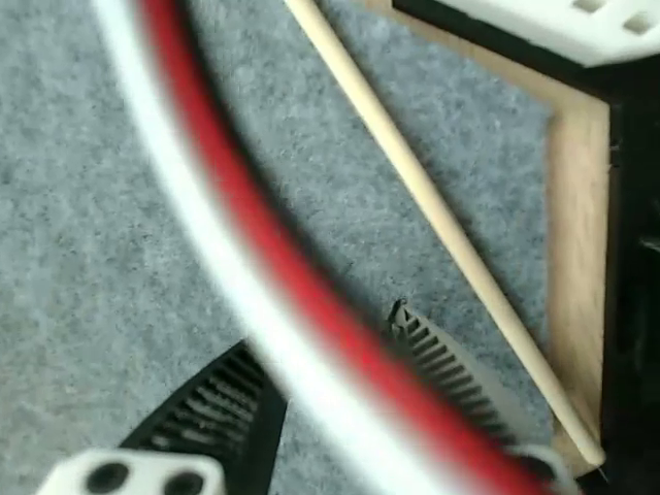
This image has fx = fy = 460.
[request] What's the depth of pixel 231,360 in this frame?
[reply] Roughly 0.108 meters
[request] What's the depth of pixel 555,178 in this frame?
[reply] Roughly 0.122 meters
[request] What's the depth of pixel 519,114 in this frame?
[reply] Roughly 0.121 meters
